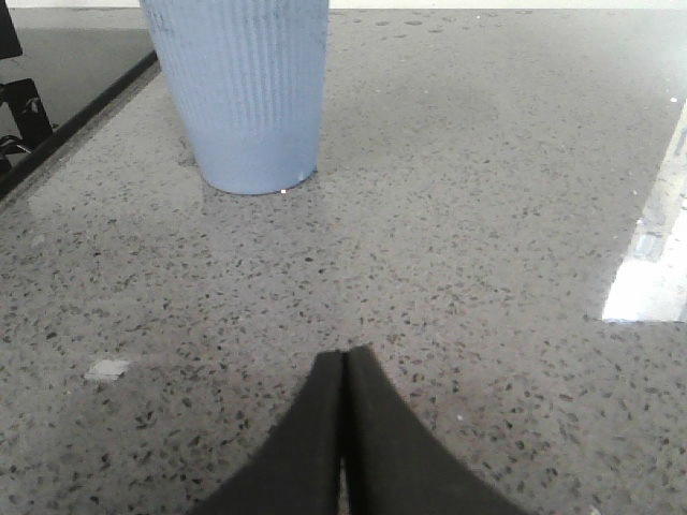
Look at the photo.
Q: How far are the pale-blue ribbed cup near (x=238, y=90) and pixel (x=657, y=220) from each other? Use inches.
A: 7.1 inches.
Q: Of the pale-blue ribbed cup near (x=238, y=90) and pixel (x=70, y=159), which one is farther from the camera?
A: Pixel (x=70, y=159).
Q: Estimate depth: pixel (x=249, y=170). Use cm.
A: 23.1 centimetres.
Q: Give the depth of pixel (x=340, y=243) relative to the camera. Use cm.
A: 21.1 centimetres.
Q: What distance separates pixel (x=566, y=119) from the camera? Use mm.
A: 305 millimetres.
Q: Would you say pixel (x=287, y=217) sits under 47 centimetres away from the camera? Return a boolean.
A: True
